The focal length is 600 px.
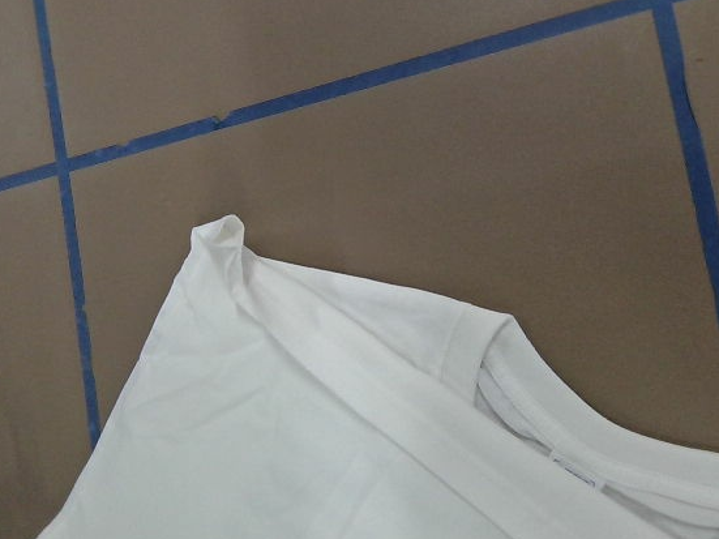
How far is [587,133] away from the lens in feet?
1.066

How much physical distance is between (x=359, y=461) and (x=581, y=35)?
0.884 feet

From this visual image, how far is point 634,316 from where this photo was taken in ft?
1.046

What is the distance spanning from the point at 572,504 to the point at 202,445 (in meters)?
0.220

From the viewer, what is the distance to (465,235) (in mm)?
343

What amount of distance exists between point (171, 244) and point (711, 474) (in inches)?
13.09

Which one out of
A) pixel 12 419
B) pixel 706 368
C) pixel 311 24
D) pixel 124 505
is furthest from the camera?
pixel 12 419

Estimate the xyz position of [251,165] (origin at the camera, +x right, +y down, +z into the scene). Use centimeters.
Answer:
(-6.9, -6.6, 37.9)

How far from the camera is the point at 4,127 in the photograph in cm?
43.4

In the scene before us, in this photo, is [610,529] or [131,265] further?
[131,265]

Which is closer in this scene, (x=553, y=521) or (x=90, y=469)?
(x=553, y=521)

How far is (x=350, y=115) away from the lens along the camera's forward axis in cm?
36.1

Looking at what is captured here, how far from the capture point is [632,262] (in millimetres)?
319

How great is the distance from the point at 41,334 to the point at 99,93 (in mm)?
175

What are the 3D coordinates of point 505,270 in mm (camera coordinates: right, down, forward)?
(81, 1, 337)

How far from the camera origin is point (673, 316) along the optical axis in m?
0.314

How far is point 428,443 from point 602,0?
26.1 centimetres

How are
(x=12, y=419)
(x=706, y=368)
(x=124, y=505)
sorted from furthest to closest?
(x=12, y=419) → (x=124, y=505) → (x=706, y=368)

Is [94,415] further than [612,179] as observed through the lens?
Yes

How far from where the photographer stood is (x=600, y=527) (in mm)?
318

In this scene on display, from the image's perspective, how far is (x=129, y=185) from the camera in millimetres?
404

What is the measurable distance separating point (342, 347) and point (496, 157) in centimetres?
14.1

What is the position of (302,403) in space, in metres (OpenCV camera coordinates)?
(-0.035, 0.081, 0.367)
